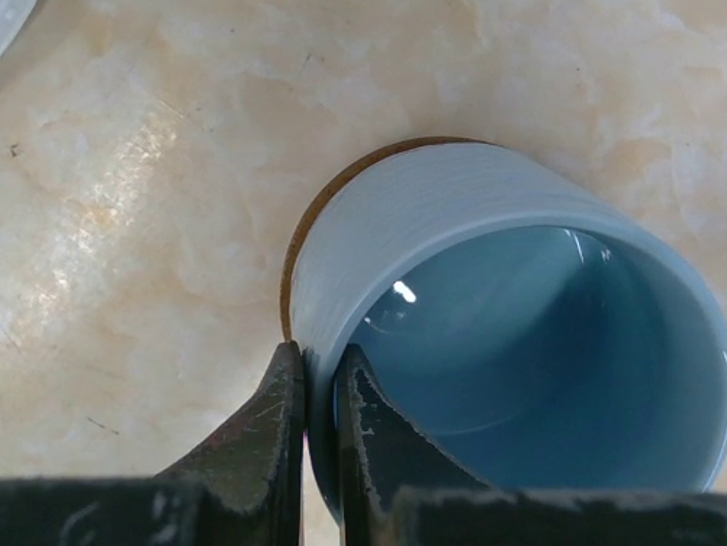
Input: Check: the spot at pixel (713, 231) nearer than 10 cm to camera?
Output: nope
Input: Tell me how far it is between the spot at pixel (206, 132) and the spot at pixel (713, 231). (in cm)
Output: 18.0 cm
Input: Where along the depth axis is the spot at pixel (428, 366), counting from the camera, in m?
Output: 0.212 m
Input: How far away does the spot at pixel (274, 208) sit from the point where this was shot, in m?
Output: 0.211 m
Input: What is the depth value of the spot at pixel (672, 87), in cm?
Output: 21.3 cm
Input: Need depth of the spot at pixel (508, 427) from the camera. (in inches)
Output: 8.0 in
